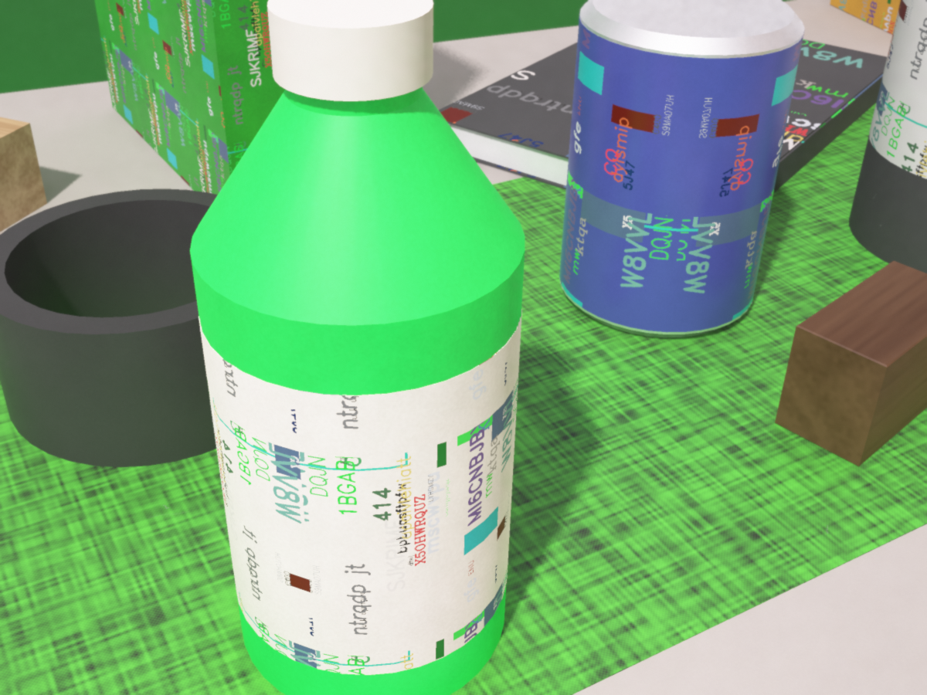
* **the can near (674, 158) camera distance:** 14.0 in
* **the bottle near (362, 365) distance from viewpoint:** 8.0 in
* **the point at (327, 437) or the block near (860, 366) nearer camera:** The point at (327, 437)
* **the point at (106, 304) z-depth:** 15.4 in
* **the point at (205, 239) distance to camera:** 8.4 in
